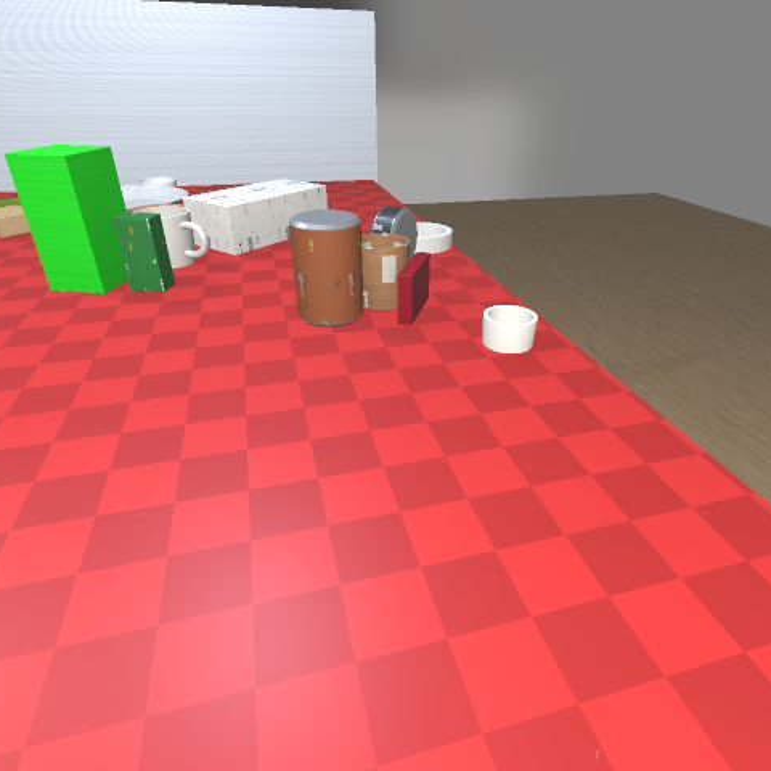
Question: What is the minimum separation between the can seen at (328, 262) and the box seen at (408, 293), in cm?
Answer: 4.2

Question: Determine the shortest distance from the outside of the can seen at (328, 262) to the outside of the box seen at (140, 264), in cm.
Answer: 18.7

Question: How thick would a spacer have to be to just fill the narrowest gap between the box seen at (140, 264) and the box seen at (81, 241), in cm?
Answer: 2.3

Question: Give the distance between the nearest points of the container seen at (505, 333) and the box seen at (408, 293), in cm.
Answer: 7.9

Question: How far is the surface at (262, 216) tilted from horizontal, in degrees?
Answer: 90

